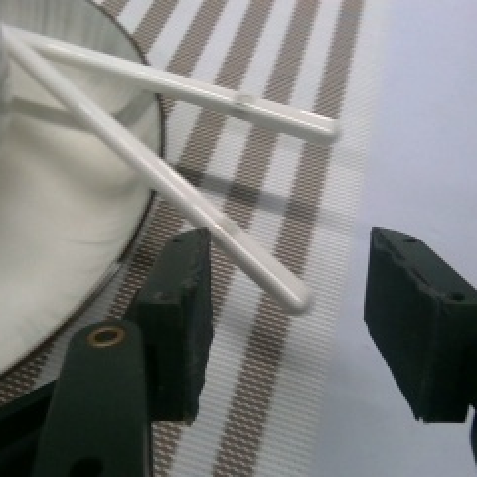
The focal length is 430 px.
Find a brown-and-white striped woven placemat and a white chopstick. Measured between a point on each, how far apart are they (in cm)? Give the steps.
Brown-and-white striped woven placemat: pixel (285, 50), depth ≈ 20.5 cm
White chopstick: pixel (291, 122), depth ≈ 13.2 cm
Gap in the image plane ≈ 5.4 cm
Depth gap = 20.5 − 13.2 = 7.3 cm
Distance = √(gap in the image plane² + depth gap²) = √(5.4² + 7.3²) = 9.1 cm
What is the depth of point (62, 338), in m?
0.13
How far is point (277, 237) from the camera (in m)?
0.16
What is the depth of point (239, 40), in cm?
20.5
